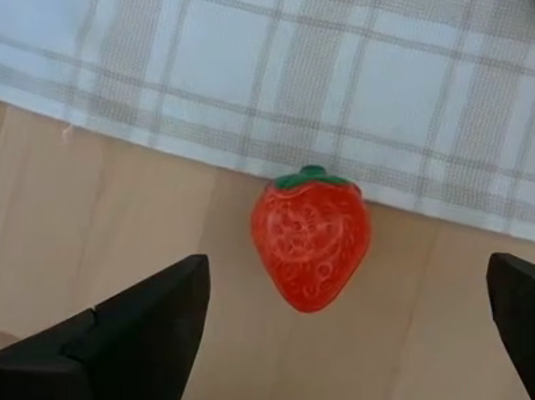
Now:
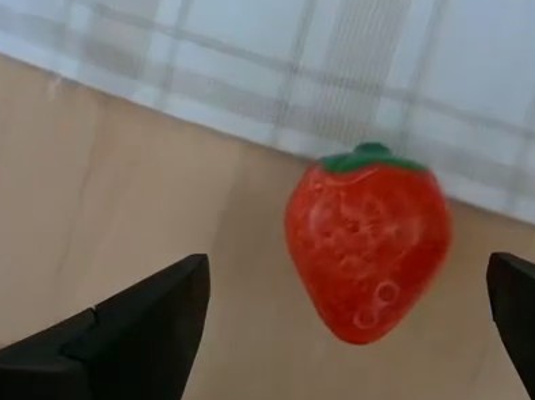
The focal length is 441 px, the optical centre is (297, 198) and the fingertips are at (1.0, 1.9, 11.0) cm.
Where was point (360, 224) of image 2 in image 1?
[301, 224]
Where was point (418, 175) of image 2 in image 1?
[342, 188]
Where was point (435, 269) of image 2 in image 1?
[358, 252]
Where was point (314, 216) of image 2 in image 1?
[270, 220]
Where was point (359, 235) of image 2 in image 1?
[301, 231]
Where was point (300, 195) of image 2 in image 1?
[261, 206]
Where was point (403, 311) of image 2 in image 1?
[340, 284]
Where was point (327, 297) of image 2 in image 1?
[283, 277]
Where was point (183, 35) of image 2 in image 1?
[167, 90]
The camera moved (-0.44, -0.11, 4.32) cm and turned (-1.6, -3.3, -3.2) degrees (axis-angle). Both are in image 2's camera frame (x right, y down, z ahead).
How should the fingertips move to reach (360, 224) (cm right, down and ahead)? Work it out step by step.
Match in image 1: (301, 224)
Lens distortion: small
Corrected for the turn = (301, 224) rotated by (1.6, 3.3, 3.2) degrees = (325, 213)
Shift in x = 325 - 360 = -35 px
Pixels from centre = 325 - 297 = 28 px
Depth = (focal length * move right - pixels from centre * move ahead) / shift = (441 * (-0.44) - 28 * 4.32) / (-35) = (-194.04 - 120.96) / (-35) = -315 / (-35) = 9.0 cm
Right of the camera = (x - centre x) * depth / focal length = (360 - 297) * 9.0 / 441 = 1.3 cm
Down from the camera = (y - centre y) * depth / focal length = (224 - 198) * 9.0 / 441 = 0.5 cm
Offset = (right, down, depth) - fingertips = (1.3, 0.5, 9.0) - (1.0, 1.9, 11.0) = (0.3, -1.4, -2.0) cm
Between the fingers? no
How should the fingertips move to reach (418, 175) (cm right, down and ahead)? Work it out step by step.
Match in image 1: (342, 188)
Lens distortion: small
Corrected for the turn = (342, 188) rotated by (1.6, 3.3, 3.2) degrees = (369, 179)
Shift in x = 369 - 418 = -49 px
Pixels from centre = 369 - 297 = 72 px
Depth = (focal length * move right - pixels from centre * move ahead) / shift = (441 * (-0.44) - 72 * 4.32) / (-49) = (-194.04 - 311.04) / (-49) = -505.08 / (-49) = 10.3 cm
Right of the camera = (x - centre x) * depth / focal length = (418 - 297) * 10.3 / 441 = 2.8 cm
Down from the camera = (y - centre y) * depth / focal length = (175 - 198) * 10.3 / 441 = -0.5 cm
Offset = (right, down, depth) - fingertips = (2.8, -0.5, 10.3) - (1.0, 1.9, 11.0) = (1.8, -2.4, -0.7) cm
Between the fingers? no
